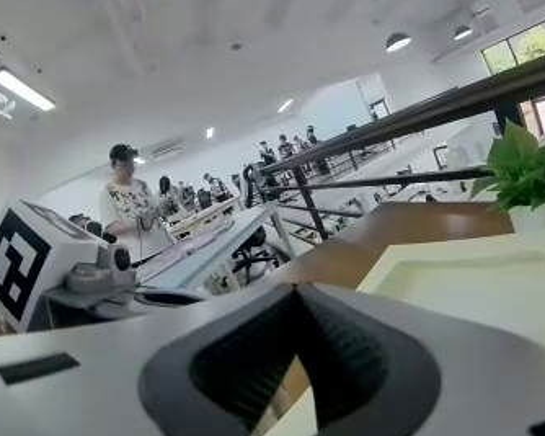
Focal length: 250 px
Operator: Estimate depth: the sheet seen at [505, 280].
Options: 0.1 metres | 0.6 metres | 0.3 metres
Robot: 0.3 metres
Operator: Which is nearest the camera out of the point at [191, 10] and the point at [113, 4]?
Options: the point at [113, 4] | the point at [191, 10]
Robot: the point at [113, 4]
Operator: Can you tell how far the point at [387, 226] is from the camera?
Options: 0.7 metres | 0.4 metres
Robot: 0.7 metres
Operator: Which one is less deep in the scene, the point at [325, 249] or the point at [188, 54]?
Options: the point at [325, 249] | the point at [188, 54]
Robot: the point at [325, 249]
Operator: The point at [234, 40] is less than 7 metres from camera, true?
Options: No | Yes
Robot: Yes
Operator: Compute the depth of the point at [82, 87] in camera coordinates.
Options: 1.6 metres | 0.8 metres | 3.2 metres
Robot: 3.2 metres
